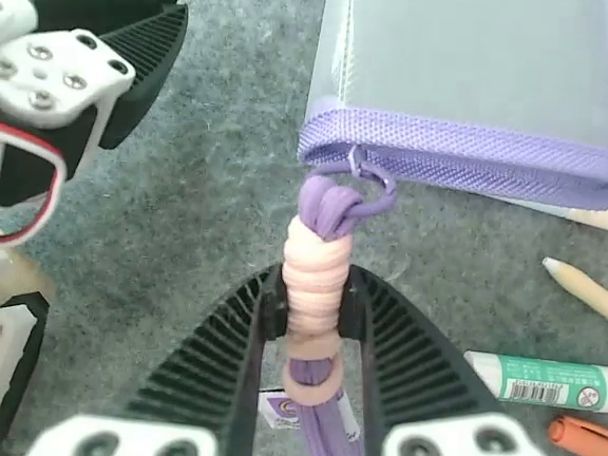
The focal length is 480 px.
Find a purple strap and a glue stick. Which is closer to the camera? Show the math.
Purple strap: pixel (331, 208), depth ≈ 11.7 cm
Glue stick: pixel (575, 386), depth ≈ 21.3 cm
Depths: 11.7 < 21.3
Closer: purple strap
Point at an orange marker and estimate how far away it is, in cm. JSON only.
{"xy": [581, 437], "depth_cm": 22.1}
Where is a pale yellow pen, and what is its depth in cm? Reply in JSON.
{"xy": [573, 281], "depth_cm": 22.8}
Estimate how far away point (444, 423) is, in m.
0.08
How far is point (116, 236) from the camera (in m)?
0.23
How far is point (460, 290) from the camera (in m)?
0.23
